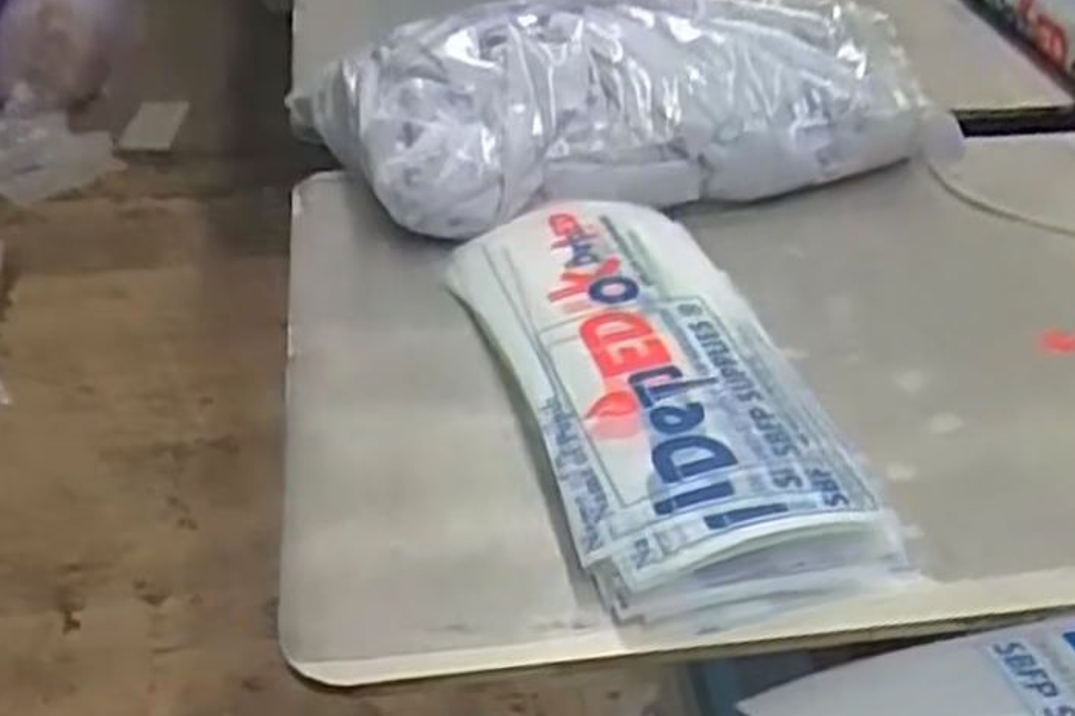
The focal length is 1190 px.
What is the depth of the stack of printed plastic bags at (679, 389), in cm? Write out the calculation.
Opposite edges: (560, 202), (768, 612)
Real size ~ 21.3 cm
Apparent size = sqrt((768 - 560)**2 + (612 - 202)**2) = 460 px
Distance = focal length * real size / apparent size = 1190 * 21.3 / 460 = 55.1 cm
